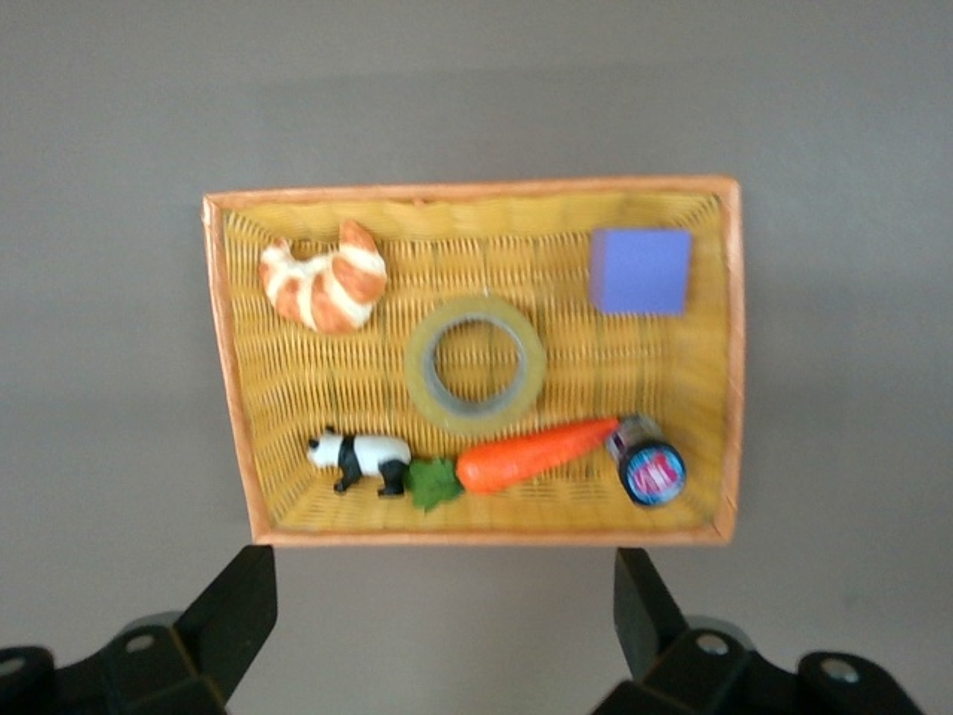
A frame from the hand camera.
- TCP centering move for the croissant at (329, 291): 0.11 meters to the left / 0.09 meters up
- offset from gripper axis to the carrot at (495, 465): 0.02 meters to the right / 0.05 meters down
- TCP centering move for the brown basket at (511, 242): 0.03 meters to the right / 0.14 meters up
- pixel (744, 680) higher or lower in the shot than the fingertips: lower
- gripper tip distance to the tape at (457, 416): 0.30 meters
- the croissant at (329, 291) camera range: 0.44 meters
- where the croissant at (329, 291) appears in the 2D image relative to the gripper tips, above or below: above
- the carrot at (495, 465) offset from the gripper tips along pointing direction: 0.31 meters
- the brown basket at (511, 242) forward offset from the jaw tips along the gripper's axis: 0.33 meters
